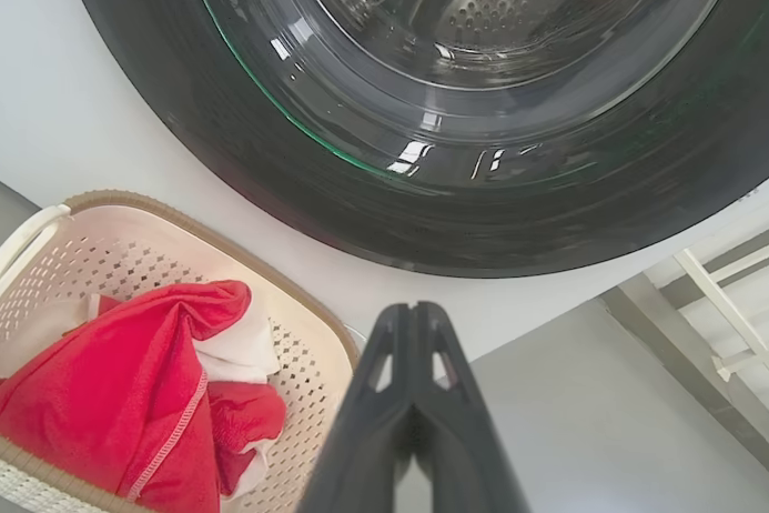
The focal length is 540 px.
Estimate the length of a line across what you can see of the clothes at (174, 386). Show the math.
Physical span: about 19.9 cm
Edges: (60, 338), (281, 431)
Span in pixels = sqrt((281 - 60)^2 + (431 - 338)^2) = 240 px
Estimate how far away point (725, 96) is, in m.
0.330
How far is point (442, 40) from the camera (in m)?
0.395
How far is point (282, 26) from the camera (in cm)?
37.7
